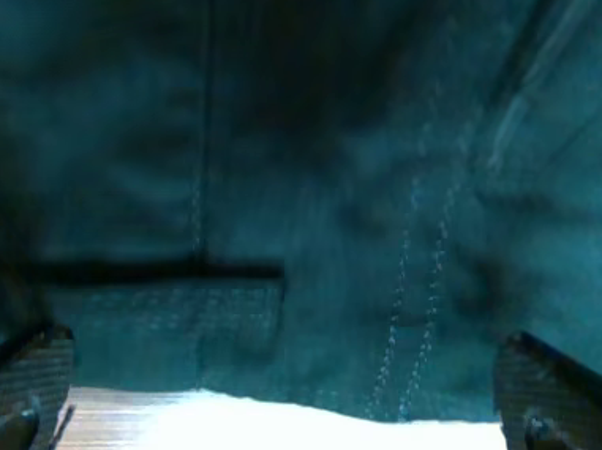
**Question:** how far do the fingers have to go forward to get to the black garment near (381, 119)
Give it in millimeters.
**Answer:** 27

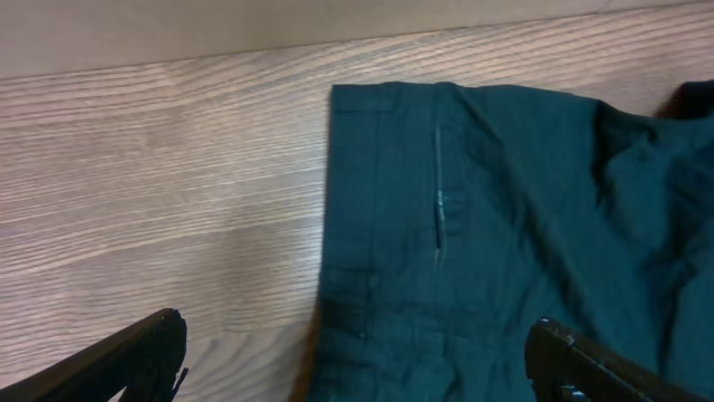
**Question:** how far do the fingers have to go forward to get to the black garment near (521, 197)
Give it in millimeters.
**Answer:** 236

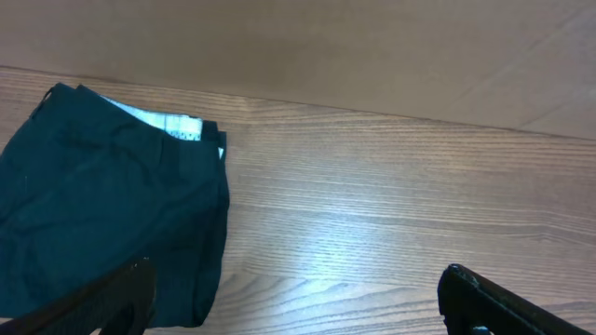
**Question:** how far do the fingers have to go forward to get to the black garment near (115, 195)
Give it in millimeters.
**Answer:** 235

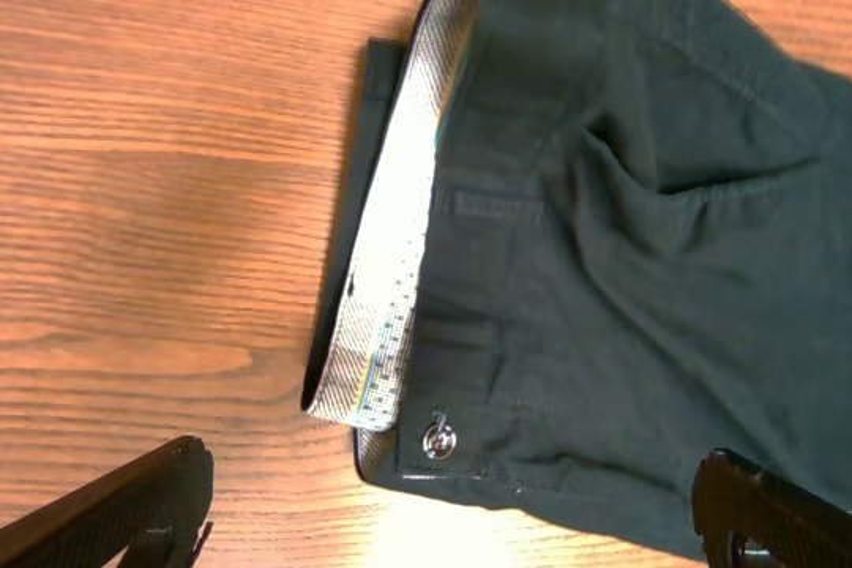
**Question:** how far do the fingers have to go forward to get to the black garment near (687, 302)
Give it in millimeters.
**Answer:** 180

